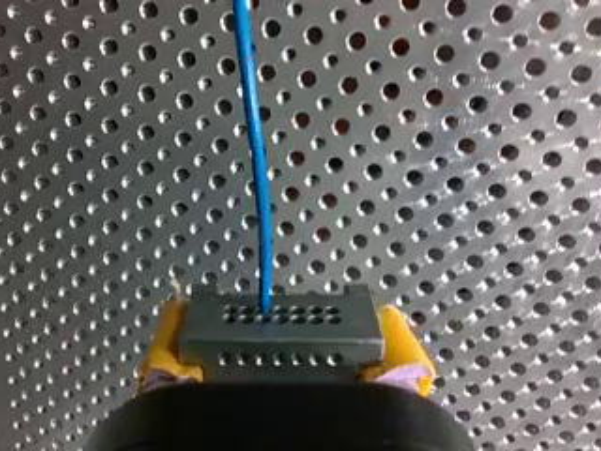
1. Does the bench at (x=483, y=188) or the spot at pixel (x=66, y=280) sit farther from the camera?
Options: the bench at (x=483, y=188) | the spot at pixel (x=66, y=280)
the spot at pixel (x=66, y=280)
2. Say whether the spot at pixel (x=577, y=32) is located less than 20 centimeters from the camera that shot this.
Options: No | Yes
No
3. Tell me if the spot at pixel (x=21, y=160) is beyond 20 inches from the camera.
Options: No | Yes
No
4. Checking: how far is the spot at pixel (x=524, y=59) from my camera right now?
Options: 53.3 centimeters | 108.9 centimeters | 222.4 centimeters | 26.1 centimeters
26.1 centimeters
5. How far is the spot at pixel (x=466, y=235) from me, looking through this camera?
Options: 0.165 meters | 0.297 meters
0.297 meters
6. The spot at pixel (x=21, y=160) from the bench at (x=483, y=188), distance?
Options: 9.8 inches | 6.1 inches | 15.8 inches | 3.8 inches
9.8 inches
